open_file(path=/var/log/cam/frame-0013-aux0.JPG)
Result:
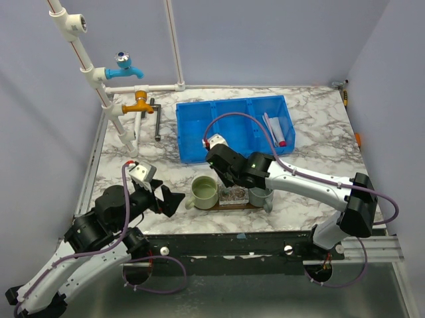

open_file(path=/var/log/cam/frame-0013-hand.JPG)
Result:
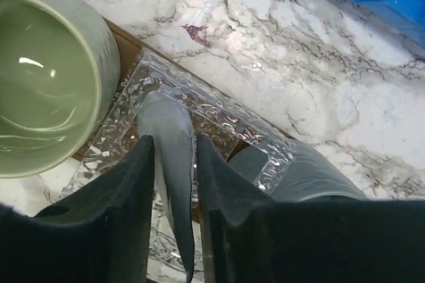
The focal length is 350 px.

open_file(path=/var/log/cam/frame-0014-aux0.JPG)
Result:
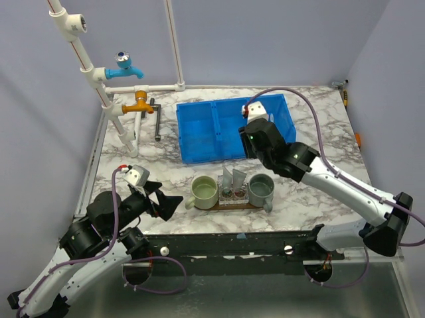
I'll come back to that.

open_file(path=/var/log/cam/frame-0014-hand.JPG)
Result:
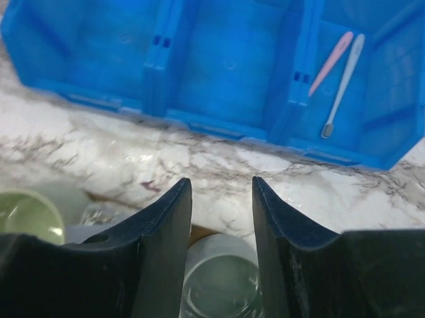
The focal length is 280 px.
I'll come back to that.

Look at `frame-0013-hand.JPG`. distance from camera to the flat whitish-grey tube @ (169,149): 12.7 cm.
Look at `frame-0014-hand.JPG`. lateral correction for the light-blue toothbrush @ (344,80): Right 17.6 cm.
